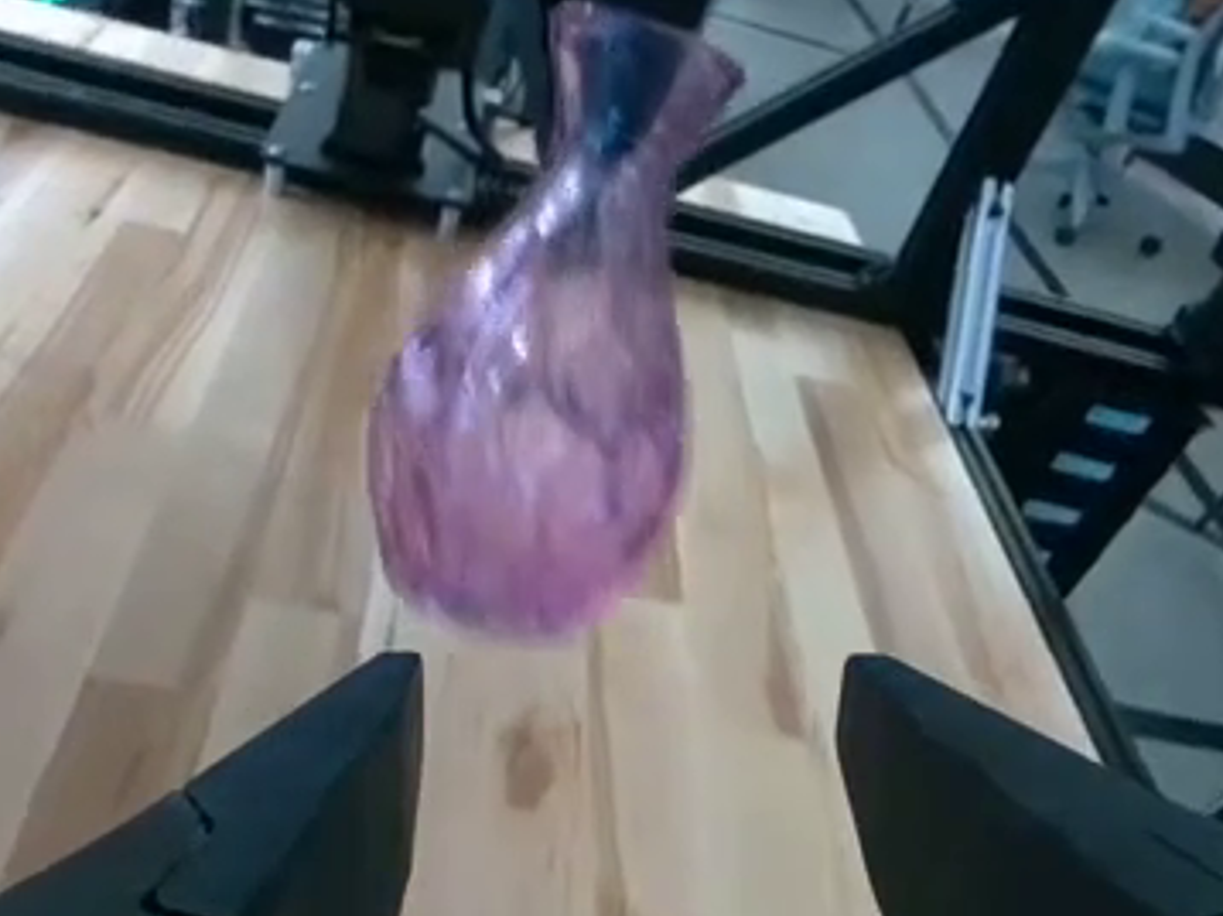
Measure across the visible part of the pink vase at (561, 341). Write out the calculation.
Real size ≈ 11.3 cm
Opposite edges: (468, 623), (666, 29)
Apparent size = √((666 - 468)² + (623 - 29)²) = 626 px
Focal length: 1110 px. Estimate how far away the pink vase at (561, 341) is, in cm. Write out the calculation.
Distance from the camera = focal length × real size / apparent size = 1110 × 11.3 / 626 = 20.0 cm
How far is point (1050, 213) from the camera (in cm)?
368.3
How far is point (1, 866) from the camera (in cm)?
31.5
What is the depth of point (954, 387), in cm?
67.6
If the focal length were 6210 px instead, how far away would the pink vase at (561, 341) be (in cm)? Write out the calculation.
Distance from the camera = focal length × real size / apparent size = 6210 × 11.3 / 626 = 112.1 cm
